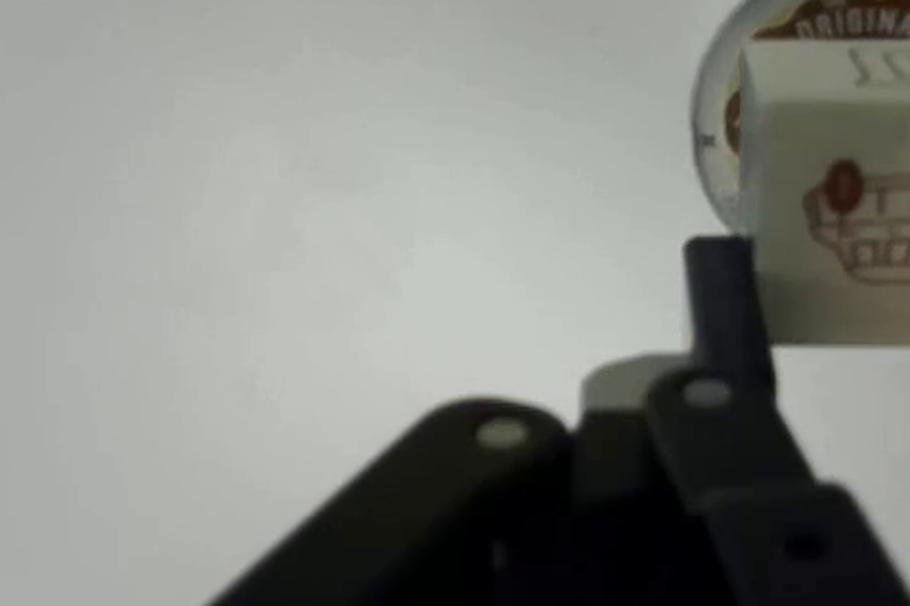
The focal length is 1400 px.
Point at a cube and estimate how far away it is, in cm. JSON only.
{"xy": [893, 127], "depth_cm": 15.0}
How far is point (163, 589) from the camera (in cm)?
28.7
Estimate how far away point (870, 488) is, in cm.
26.4
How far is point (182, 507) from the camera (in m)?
0.280
